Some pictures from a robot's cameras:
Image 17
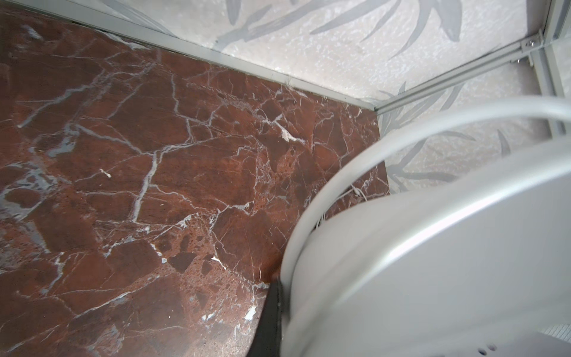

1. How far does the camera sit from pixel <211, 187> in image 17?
29.4 cm
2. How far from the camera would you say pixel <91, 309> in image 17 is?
20.0 cm
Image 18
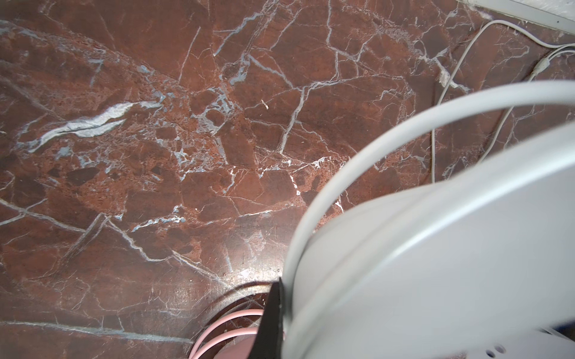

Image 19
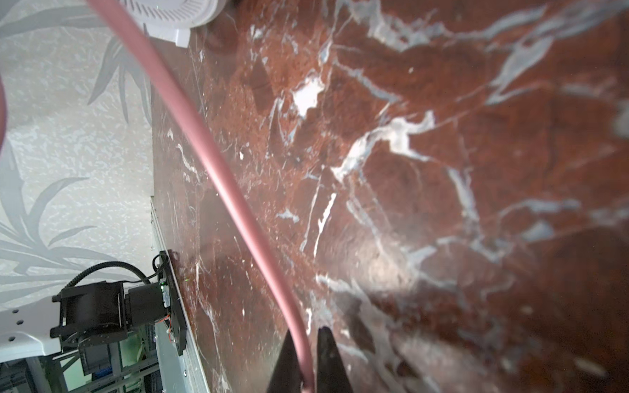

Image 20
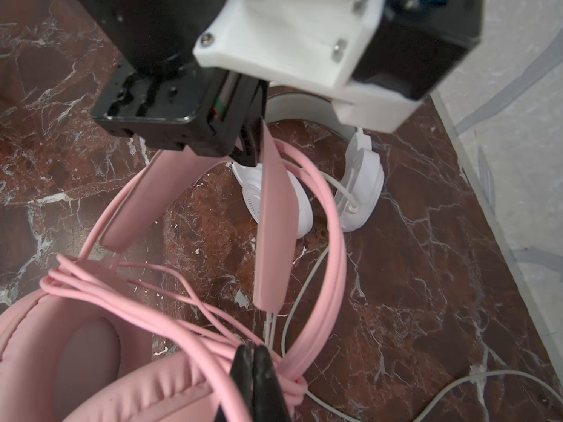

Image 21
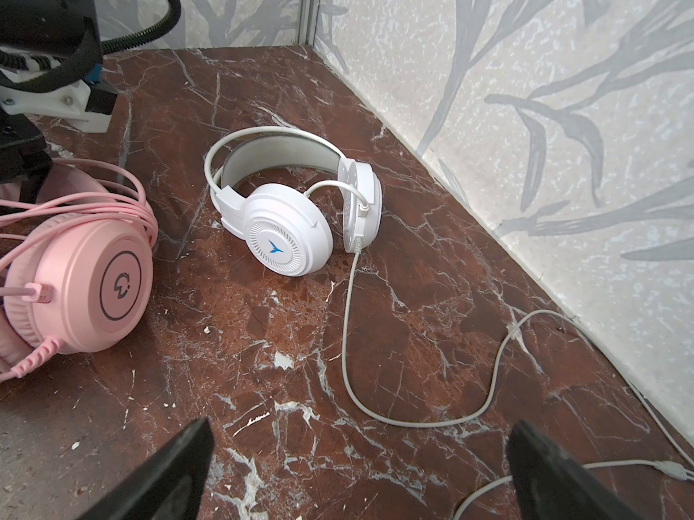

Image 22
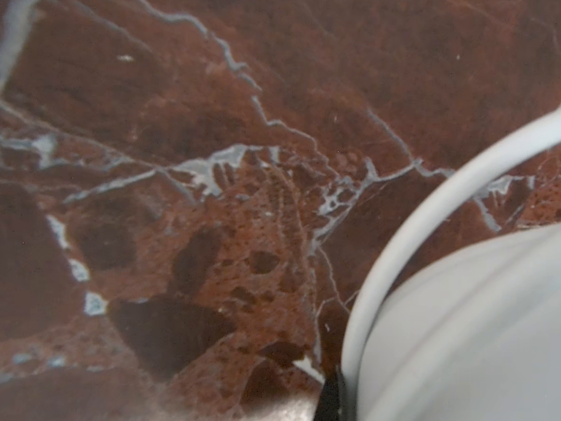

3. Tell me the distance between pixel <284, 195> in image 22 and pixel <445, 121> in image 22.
5.7 cm
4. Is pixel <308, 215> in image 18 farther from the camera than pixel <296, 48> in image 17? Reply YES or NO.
NO
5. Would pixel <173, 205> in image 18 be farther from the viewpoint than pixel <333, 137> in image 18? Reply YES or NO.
NO
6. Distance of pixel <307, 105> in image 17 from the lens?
45.9 cm
